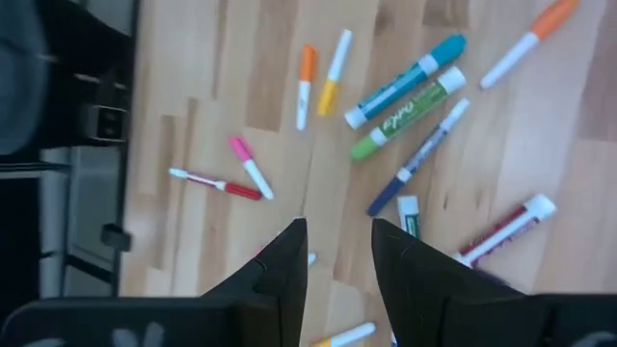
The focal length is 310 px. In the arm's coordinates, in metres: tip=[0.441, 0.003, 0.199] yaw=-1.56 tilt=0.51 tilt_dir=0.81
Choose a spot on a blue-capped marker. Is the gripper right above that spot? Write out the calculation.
Blue-capped marker: pixel (442, 129)
Where the gripper would land: (399, 191)
Gap right in the picture ≈ 0.037 m
Gap up in the picture ≈ 0.057 m
Picture right, in the arm's axes = (cos(yaw), sin(yaw)) = (cos(-1.56), sin(-1.56)) = (0.011, -1.000)
Picture up, in the arm's axes = (-sin(yaw), cos(yaw)) = (1.000, 0.011)
Move = gap right * picture right + gap up * picture up = 0.037 * (0.011, -1.000) + 0.057 * (1.000, 0.011) = (0.057, -0.036) m
Target = tip + move = (0.441, 0.003) + (0.057, -0.036) = (0.498, -0.033) m
Distance to move = sqrt(0.057^2 + (-0.036)^2) = 0.067 m
Lined up (within 0.02 m)? 0.067 >= 0.02, so no
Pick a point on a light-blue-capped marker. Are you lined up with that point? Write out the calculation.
Light-blue-capped marker: pixel (446, 52)
Where the gripper would land: (399, 191)
Gap right in the picture ≈ 0.040 m
Gap up in the picture ≈ 0.122 m
Picture right, in the arm's axes = (cos(yaw), sin(yaw)) = (cos(-1.56), sin(-1.56)) = (0.011, -1.000)
Picture up, in the arm's axes = (-sin(yaw), cos(yaw)) = (1.000, 0.011)
Move = gap right * picture right + gap up * picture up = 0.040 * (0.011, -1.000) + 0.122 * (1.000, 0.011) = (0.122, -0.039) m
Target = tip + move = (0.441, 0.003) + (0.122, -0.039) = (0.563, -0.036) m
Distance to move = sqrt(0.122^2 + (-0.039)^2) = 0.128 m
Lined up (within 0.02 m)? 0.128 >= 0.02, so no
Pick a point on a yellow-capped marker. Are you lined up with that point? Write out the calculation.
Yellow-capped marker: pixel (331, 87)
Where the gripper would land: (399, 191)
Gap right in the picture ≈ -0.066 m
Gap up in the picture ≈ 0.103 m
Picture right, in the arm's axes = (cos(yaw), sin(yaw)) = (cos(-1.56), sin(-1.56)) = (0.011, -1.000)
Picture up, in the arm's axes = (-sin(yaw), cos(yaw)) = (1.000, 0.011)
Move = gap right * picture right + gap up * picture up = -0.066 * (0.011, -1.000) + 0.103 * (1.000, 0.011) = (0.102, 0.067) m
Target = tip + move = (0.441, 0.003) + (0.102, 0.067) = (0.543, 0.070) m
Distance to move = sqrt(0.102^2 + 0.067^2) = 0.122 m
Lined up (within 0.02 m)? 0.122 >= 0.02, so no
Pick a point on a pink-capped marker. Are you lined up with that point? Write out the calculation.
Pink-capped marker: pixel (238, 145)
Where the gripper would land: (399, 191)
Gap right in the picture ≈ -0.179 m
Gap up in the picture ≈ 0.049 m
Picture right, in the arm's axes = (cos(yaw), sin(yaw)) = (cos(-1.56), sin(-1.56)) = (0.011, -1.000)
Picture up, in the arm's axes = (-sin(yaw), cos(yaw)) = (1.000, 0.011)
Move = gap right * picture right + gap up * picture up = -0.179 * (0.011, -1.000) + 0.049 * (1.000, 0.011) = (0.047, 0.180) m
Target = tip + move = (0.441, 0.003) + (0.047, 0.180) = (0.488, 0.183) m
Distance to move = sqrt(0.047^2 + 0.180^2) = 0.186 m
Lined up (within 0.02 m)? 0.186 >= 0.02, so no
